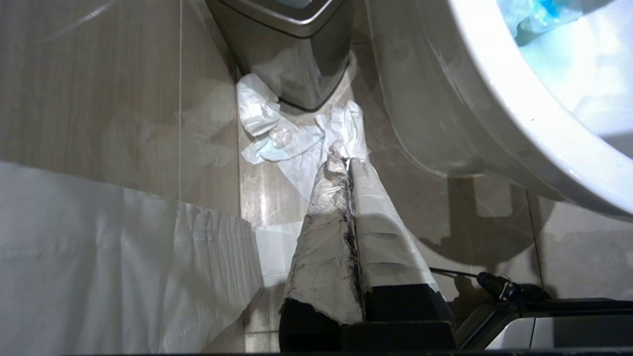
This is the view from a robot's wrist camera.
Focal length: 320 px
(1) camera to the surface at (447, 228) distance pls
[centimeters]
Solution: about 66cm
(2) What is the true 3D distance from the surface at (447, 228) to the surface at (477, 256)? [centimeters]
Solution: about 8cm
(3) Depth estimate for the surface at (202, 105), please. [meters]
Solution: about 0.51m
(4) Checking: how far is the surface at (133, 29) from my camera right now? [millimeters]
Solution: about 337mm
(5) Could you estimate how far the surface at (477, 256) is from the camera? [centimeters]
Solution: about 65cm
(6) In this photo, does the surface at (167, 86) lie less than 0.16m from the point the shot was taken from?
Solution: nope
